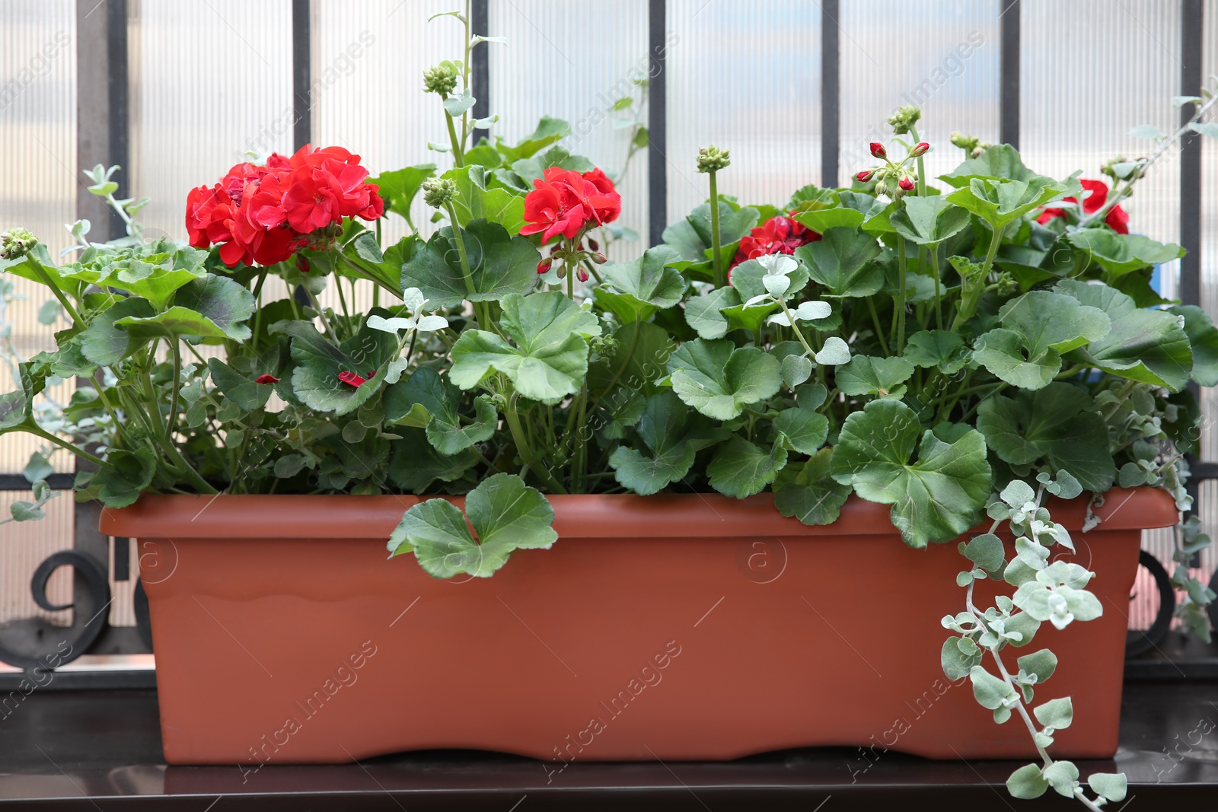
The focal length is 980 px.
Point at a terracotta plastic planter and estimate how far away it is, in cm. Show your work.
Location: (591, 635)
Opposite edges: (152, 627), (1124, 641)
Apparent span = √((1124 − 152)² + (641 − 627)²) = 972 px
Real span ≈ 55.4 cm
Distance = focal length × real span ÷ apparent span = 980 × 55.4 ÷ 972 = 55.9 cm
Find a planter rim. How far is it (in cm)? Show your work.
Location: (568, 517)
Opposite edges: (100, 523), (1174, 509)
Apparent span = √((1174 − 100)² + (523 − 509)²) = 1074 px
Real span ≈ 59.9 cm
Distance = focal length × real span ÷ apparent span = 980 × 59.9 ÷ 1074 = 54.7 cm
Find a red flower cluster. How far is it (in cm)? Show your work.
Location: (279, 203)
Opposite edges: (186, 230), (374, 184)
Apparent span = √((374 − 186)² + (230 − 184)²) = 194 px
Real span ≈ 10.7 cm
Distance = focal length × real span ÷ apparent span = 980 × 10.7 ÷ 194 = 54.1 cm
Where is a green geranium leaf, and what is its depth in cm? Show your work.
Location: (490, 523)
Opposite edges: (390, 549), (553, 511)
Apparent span = √((553 − 390)² + (549 − 511)²) = 167 px
Real span ≈ 8.8 cm
Distance = focal length × real span ÷ apparent span = 980 × 8.8 ÷ 167 = 51.6 cm
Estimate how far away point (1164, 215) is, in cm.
78.2
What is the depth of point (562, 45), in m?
0.778
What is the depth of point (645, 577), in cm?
55.4
